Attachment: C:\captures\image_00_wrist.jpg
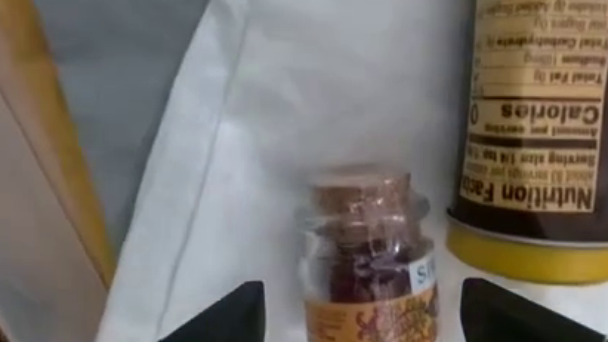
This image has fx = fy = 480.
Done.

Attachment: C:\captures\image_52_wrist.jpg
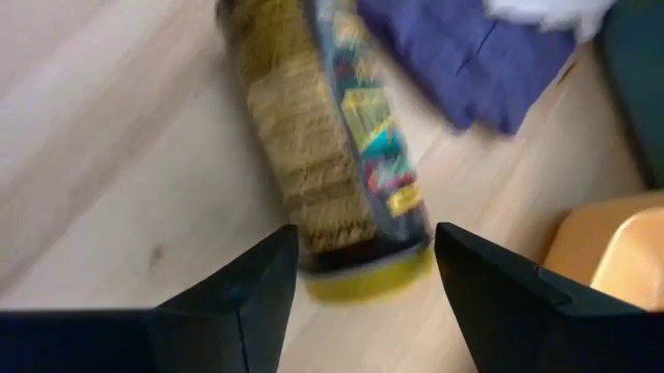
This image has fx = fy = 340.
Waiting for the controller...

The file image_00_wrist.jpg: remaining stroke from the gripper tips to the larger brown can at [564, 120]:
16 mm
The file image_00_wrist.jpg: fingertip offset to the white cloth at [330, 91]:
Left: 6 mm, up: 43 mm and forward: 51 mm
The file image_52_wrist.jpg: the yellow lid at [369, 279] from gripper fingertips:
12 mm
